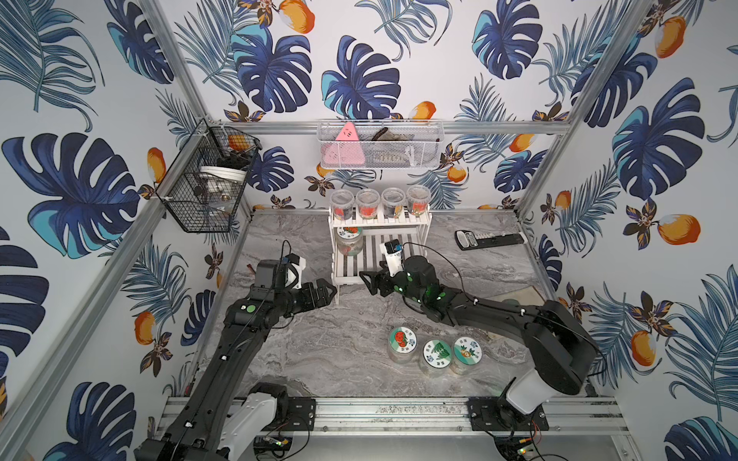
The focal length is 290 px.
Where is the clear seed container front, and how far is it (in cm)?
(368, 201), 79.5 cm
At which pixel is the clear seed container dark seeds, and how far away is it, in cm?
(394, 199), 80.1 cm
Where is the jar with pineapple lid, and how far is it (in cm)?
(468, 352), 78.5 cm
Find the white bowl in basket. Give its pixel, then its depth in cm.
(230, 174), 81.3 cm
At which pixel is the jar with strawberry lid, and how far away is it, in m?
(402, 341), 0.804 m
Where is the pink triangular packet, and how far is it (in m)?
(346, 150), 0.962 m
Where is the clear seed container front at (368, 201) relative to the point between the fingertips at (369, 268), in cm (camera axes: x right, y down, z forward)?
-0.5, -19.0, -4.6
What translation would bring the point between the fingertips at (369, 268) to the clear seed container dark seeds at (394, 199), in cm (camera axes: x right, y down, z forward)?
6.8, -19.7, -4.1
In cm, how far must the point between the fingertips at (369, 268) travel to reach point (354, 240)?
10.1
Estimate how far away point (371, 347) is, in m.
0.88
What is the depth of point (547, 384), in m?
0.49
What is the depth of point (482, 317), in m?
0.56
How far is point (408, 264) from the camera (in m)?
0.67
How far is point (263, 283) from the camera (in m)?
0.58
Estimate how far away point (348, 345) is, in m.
0.88
